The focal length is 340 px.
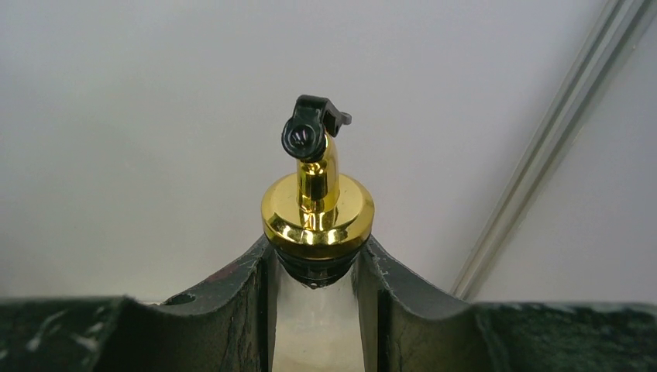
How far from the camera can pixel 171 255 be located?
1.817ft

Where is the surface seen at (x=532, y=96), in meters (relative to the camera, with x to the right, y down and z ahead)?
(0.251, -0.113, 0.408)

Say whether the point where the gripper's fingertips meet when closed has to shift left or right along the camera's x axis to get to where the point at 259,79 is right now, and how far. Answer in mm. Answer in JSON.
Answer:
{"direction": "left", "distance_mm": 75}

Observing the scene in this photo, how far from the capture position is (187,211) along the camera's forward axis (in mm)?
496

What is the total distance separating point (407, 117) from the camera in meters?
0.419

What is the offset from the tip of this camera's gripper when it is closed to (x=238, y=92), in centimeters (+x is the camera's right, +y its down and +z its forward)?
(-10.1, -13.1, 23.8)

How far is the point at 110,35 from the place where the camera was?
1.122 ft

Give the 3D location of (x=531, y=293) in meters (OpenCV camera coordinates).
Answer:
(0.282, 0.146, 0.463)

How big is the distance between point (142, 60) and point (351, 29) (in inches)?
8.94

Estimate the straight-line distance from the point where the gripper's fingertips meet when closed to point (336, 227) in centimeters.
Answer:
5.7

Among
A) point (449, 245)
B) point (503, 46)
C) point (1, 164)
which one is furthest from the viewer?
point (449, 245)

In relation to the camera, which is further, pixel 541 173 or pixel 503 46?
pixel 541 173

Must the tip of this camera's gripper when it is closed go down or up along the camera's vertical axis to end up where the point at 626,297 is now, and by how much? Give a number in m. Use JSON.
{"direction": "down", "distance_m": 0.089}

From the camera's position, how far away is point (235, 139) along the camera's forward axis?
16.73 inches

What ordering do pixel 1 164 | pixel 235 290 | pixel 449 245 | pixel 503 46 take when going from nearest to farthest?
pixel 235 290 → pixel 503 46 → pixel 1 164 → pixel 449 245

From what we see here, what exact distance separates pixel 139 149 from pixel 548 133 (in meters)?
0.520

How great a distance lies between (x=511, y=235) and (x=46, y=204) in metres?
0.688

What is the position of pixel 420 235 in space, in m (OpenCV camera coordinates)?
(0.152, 0.078, 0.556)

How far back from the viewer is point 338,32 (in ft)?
1.157

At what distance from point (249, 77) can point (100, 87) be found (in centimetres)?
16.9

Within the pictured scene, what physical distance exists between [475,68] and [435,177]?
6.15 inches

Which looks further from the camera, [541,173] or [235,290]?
[541,173]

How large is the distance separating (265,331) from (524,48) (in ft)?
1.358

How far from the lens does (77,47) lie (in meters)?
0.348

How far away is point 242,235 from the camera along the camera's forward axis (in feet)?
1.750

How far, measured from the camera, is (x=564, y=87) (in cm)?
39.3

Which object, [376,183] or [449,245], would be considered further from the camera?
[449,245]
